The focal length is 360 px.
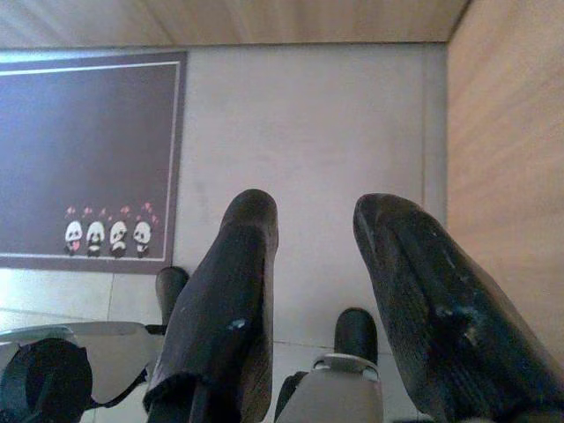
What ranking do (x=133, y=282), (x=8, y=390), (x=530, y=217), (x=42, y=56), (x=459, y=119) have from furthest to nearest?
(x=42, y=56) → (x=133, y=282) → (x=459, y=119) → (x=530, y=217) → (x=8, y=390)

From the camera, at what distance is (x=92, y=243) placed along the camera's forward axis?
694 millimetres

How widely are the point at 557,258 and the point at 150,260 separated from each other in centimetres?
61.6

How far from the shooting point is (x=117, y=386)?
39.5cm

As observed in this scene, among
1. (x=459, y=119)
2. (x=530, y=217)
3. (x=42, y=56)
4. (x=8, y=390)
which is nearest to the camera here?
(x=8, y=390)

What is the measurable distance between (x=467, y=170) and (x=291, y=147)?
0.977 feet

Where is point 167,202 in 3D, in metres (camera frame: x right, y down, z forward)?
(-0.220, -0.011, 0.681)

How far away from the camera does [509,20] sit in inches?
15.91

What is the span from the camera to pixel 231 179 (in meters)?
0.669

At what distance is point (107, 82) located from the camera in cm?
73.0

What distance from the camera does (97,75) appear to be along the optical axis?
736 millimetres

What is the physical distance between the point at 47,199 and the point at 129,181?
0.608ft

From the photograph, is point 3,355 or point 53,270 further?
point 53,270

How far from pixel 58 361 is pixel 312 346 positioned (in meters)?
0.400

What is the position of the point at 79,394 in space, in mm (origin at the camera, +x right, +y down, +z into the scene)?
(-188, 173, 326)

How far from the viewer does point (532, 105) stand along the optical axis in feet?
1.178

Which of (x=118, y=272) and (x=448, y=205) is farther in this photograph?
(x=118, y=272)

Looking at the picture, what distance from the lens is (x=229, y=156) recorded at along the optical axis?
675 millimetres

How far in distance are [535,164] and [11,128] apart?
93.6 cm

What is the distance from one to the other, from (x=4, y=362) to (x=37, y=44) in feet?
2.300

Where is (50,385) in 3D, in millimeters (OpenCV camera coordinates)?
(-198, 152, 301)

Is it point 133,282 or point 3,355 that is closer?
point 3,355

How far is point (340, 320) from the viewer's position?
0.600 meters
